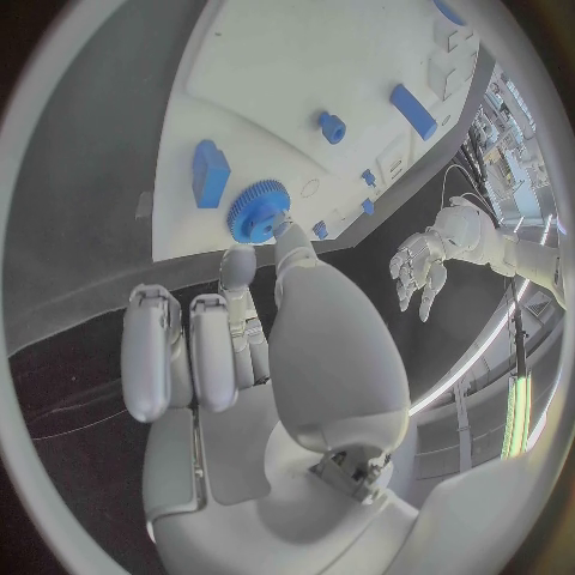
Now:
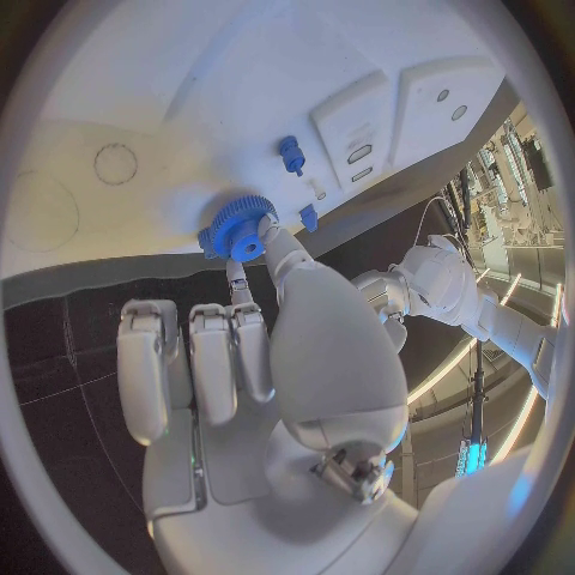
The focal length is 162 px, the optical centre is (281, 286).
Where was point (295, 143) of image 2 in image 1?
[370, 171]
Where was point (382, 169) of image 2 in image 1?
[407, 165]
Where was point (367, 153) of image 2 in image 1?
[399, 164]
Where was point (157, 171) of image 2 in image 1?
[320, 191]
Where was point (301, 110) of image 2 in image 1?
[373, 158]
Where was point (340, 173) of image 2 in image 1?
[386, 178]
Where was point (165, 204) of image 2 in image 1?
[313, 207]
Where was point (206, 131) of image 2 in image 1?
[343, 173]
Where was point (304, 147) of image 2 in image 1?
[371, 171]
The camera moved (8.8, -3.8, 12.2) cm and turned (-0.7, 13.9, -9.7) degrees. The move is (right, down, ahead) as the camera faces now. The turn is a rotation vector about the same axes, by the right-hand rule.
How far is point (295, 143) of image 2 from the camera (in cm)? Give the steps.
In image 1: (370, 171)
Lens distortion: too large to triangulate
Depth by eye ≈ 9.2 cm
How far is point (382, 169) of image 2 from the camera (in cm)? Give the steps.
In image 1: (407, 165)
Lens distortion: too large to triangulate
Depth by eye ≈ 15.5 cm
